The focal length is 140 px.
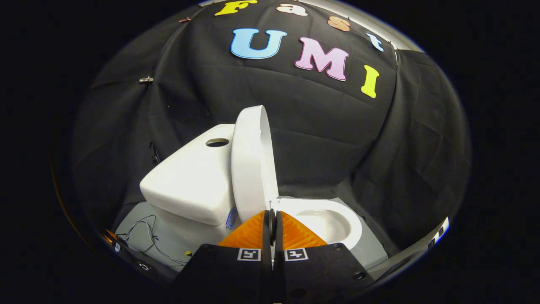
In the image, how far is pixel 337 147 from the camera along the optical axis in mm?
909

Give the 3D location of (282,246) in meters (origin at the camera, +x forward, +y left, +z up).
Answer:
(0.078, -0.007, -0.072)

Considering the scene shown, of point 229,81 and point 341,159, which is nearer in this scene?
point 229,81

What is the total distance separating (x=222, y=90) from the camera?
0.624 meters

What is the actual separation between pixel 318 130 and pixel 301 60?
0.510m

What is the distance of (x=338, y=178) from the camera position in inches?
43.21

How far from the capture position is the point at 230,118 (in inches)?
28.27

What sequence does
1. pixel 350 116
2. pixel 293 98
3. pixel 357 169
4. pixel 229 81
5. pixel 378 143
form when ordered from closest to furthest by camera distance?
pixel 229 81 → pixel 293 98 → pixel 350 116 → pixel 378 143 → pixel 357 169

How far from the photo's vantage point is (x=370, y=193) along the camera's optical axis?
37.30 inches

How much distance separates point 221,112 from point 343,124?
768 millimetres

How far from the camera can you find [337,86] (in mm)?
673

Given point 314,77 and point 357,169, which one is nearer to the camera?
point 314,77

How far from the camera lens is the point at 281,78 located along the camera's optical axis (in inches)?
24.78

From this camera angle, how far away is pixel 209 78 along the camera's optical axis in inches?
22.45

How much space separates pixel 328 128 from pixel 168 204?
88.9 cm

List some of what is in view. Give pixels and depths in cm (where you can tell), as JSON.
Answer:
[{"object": "bowl", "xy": [333, 221]}, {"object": "grey floor panel", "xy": [371, 249]}, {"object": "tank", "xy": [189, 181], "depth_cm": 14.1}]

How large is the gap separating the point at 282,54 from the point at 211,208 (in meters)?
0.834

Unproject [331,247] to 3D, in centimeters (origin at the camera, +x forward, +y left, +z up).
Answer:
(6.5, -3.8, -6.7)
